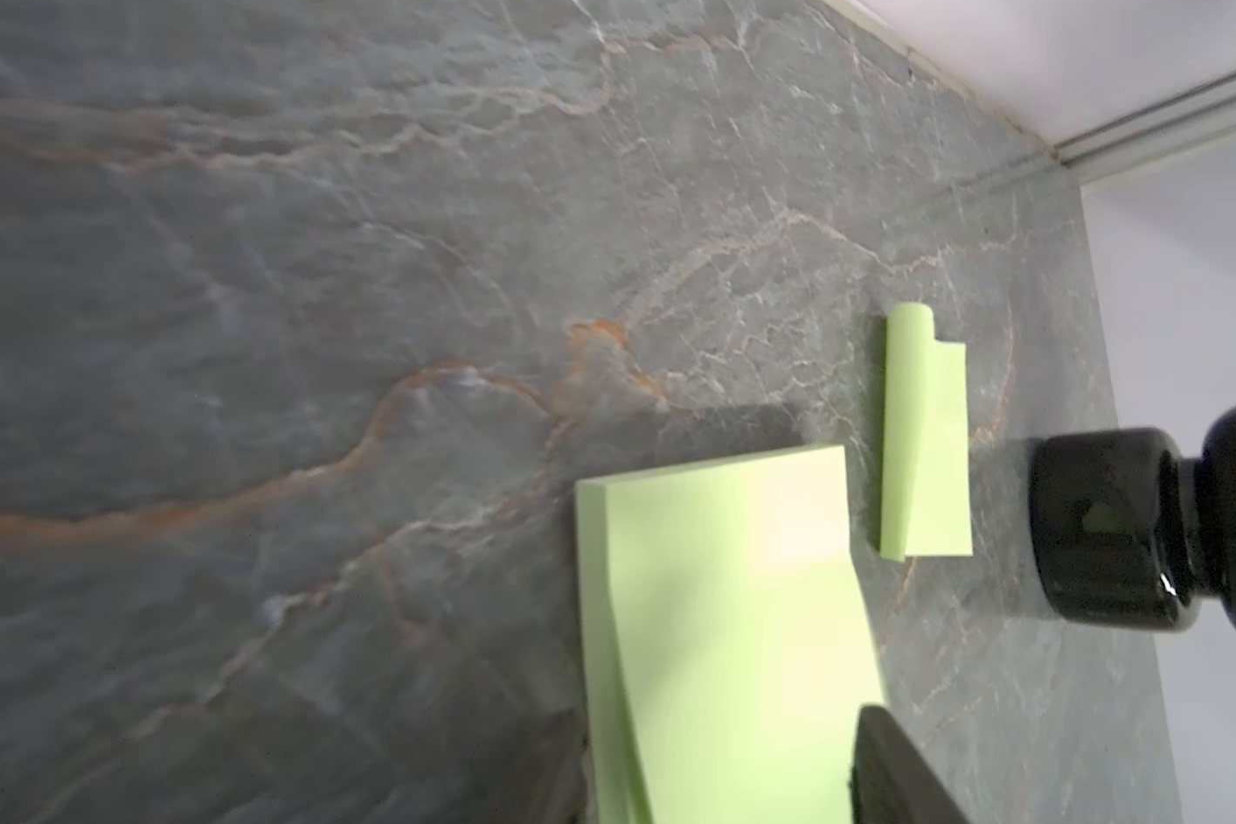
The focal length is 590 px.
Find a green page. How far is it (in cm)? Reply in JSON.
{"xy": [928, 493], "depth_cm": 17.6}
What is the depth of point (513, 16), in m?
0.11
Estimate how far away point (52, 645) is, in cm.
6.2
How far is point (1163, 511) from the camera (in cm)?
24.4
